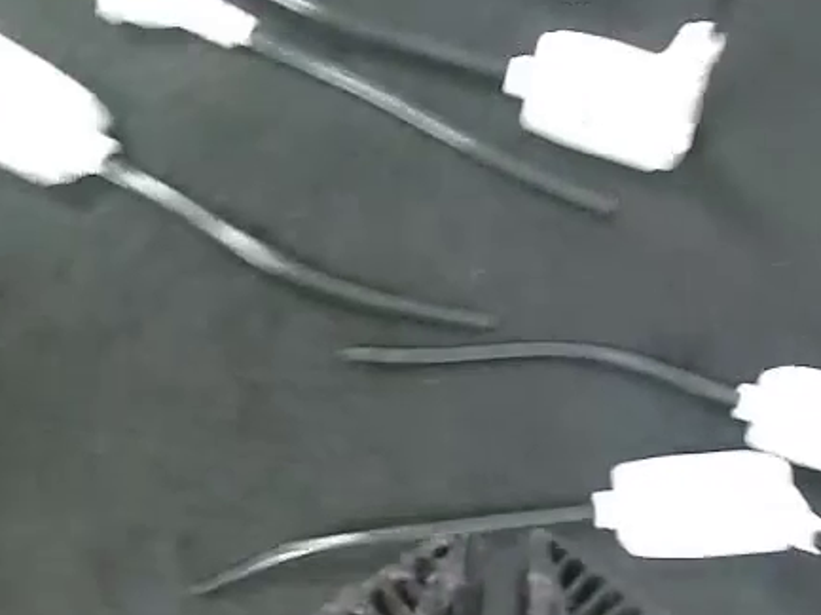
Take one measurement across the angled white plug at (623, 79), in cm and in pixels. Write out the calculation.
True size: about 5.7 cm
Edge pixels: (532, 51), (702, 104)
Size in the image = sqrt((702 - 532)^2 + (104 - 51)^2) = 178 px
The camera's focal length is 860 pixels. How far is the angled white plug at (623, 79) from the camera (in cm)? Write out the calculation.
Distance = focal length * true size / size in the image = 860 * 5.7 / 178 = 27.5 cm
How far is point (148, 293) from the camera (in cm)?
26.7
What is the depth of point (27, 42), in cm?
26.5
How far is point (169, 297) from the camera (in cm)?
26.8
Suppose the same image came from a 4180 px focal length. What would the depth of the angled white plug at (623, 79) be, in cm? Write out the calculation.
Distance = focal length * true size / size in the image = 4180 * 5.7 / 178 = 133.9 cm
